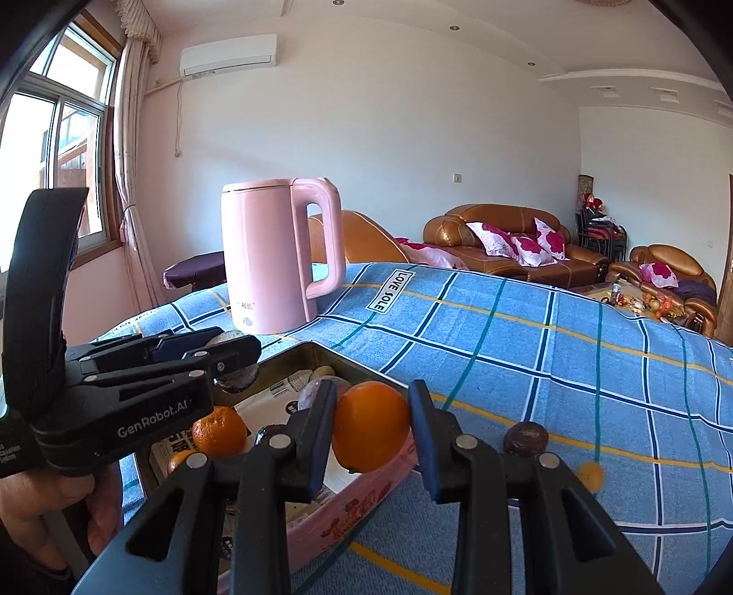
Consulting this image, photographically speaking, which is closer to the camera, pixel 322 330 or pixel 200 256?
pixel 322 330

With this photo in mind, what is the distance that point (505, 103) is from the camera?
226.3 cm

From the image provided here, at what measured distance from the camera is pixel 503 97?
2.229m

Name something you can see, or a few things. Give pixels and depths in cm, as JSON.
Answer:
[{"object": "orange", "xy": [371, 426], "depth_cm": 10.1}, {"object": "pink tin tray", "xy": [362, 499], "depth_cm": 13.9}]

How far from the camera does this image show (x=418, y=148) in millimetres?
2232

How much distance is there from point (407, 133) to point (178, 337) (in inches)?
103.49

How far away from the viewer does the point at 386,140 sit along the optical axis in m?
2.117

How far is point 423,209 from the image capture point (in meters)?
2.475

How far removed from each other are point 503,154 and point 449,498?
11.128ft

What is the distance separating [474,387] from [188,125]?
8.257 ft

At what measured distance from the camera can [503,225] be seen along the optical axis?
244.1 centimetres

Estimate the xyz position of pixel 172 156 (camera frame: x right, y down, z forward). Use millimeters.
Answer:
(-1554, -1252, 1546)

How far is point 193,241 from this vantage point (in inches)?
74.53

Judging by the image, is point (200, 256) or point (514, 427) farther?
point (200, 256)

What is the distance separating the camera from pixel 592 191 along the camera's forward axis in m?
2.879

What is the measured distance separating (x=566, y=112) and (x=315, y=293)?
4.679 meters

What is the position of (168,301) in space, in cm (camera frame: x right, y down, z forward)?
(-158.2, -10.9, 180.2)

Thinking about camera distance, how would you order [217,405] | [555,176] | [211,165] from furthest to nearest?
[555,176] > [211,165] > [217,405]
